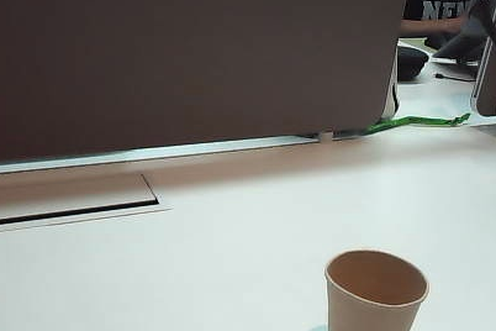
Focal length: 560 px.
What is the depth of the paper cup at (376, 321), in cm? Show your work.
Real span ~ 6.2 cm
Edges: (328, 321), (412, 321)
Span in pixels = 412 - 328 = 84 px
Distance from the camera = focal length * real span / span in pixels = 560 * 6.2 / 84 = 41.3 cm
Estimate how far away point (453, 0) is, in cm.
189.1
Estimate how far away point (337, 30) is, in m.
0.809
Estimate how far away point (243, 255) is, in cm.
59.9
